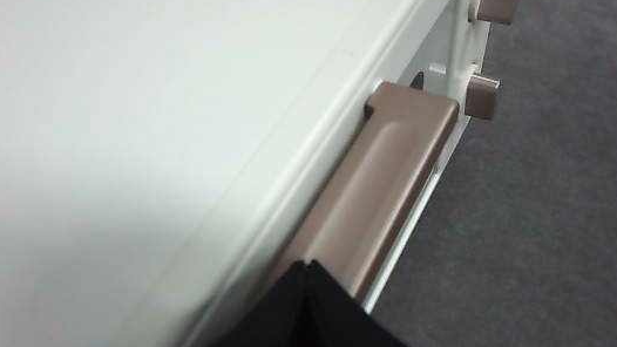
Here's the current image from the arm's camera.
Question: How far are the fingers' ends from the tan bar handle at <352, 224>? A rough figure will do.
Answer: 33mm

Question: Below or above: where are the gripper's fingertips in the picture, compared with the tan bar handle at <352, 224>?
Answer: below

